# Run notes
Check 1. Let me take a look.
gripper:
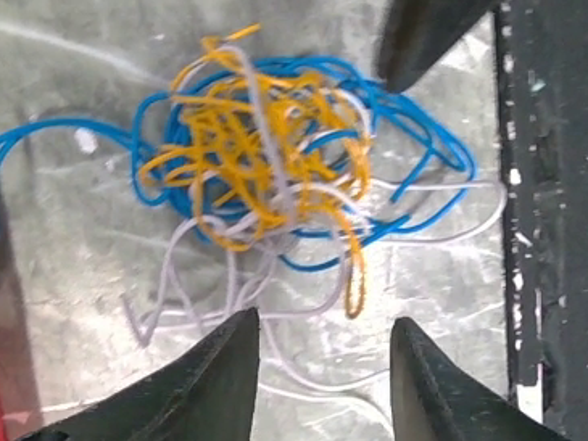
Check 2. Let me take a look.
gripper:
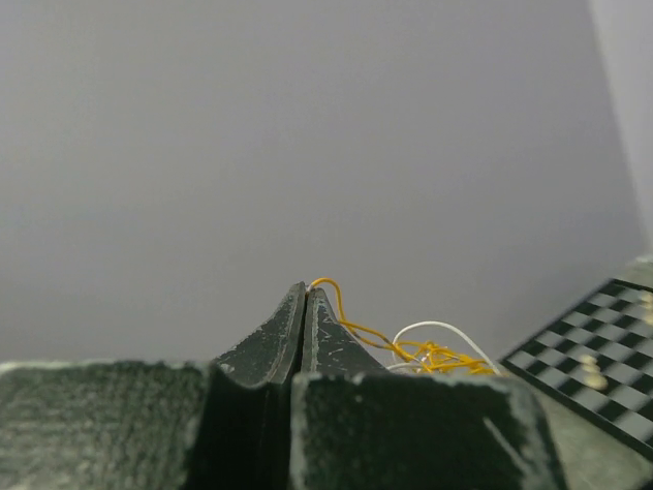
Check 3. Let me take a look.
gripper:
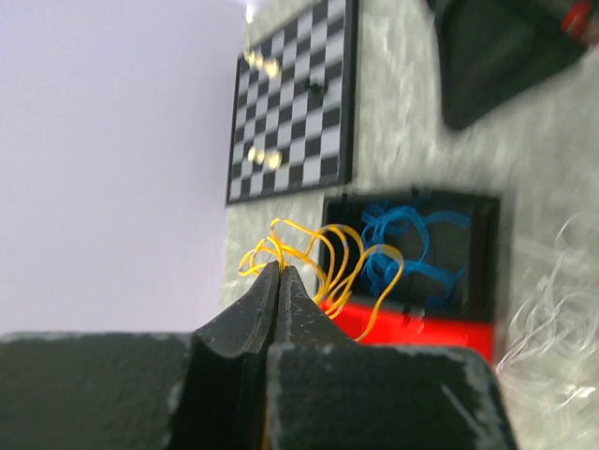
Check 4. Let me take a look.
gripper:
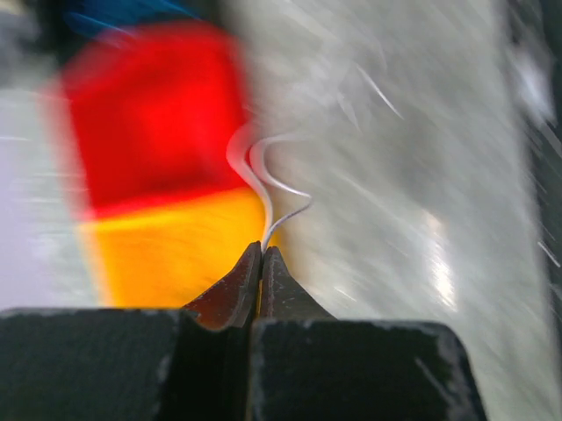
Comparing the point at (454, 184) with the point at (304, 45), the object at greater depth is the point at (304, 45).
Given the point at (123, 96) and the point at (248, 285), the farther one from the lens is the point at (123, 96).
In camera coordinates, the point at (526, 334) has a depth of 21.3 cm.
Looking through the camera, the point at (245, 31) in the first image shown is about 19.7 cm away.
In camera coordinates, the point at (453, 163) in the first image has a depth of 21.3 cm.
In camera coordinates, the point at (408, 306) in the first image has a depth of 22.1 cm.
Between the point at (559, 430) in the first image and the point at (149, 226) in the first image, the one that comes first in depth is the point at (149, 226) in the first image.
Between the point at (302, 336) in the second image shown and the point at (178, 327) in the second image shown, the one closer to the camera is the point at (302, 336) in the second image shown.
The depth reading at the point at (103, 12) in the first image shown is 19.2 cm.
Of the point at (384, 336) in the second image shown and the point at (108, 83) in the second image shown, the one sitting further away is the point at (384, 336) in the second image shown.
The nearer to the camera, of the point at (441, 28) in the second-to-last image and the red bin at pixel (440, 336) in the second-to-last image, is the point at (441, 28) in the second-to-last image.
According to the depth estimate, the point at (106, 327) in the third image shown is 61.5 cm from the camera.
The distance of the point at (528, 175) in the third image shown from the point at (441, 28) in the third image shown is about 23.9 cm.
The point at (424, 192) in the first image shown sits 21.4 cm from the camera.
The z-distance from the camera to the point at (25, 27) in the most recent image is 44.1 cm.
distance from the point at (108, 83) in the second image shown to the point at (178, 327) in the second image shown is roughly 38.1 cm
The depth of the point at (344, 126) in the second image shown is 65.0 cm.
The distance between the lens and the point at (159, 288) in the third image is 67.3 cm.
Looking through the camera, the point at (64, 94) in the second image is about 53.6 cm away.
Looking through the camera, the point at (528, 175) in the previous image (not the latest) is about 34.3 cm away.
